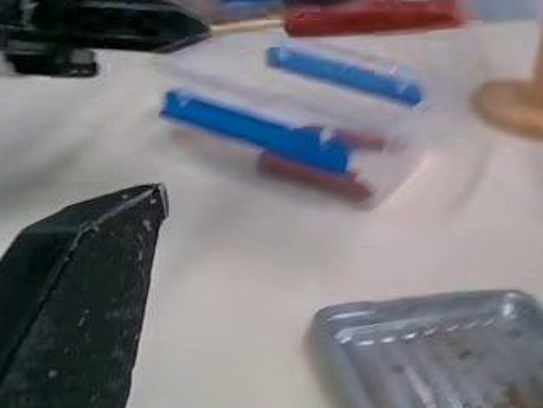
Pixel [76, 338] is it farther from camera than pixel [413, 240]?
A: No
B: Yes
A: No
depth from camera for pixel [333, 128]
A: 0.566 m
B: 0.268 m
A: 0.566 m
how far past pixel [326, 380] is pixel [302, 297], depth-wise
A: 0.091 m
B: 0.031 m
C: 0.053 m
C: 0.053 m
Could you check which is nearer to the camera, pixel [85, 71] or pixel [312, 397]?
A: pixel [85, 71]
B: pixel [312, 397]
B: pixel [312, 397]
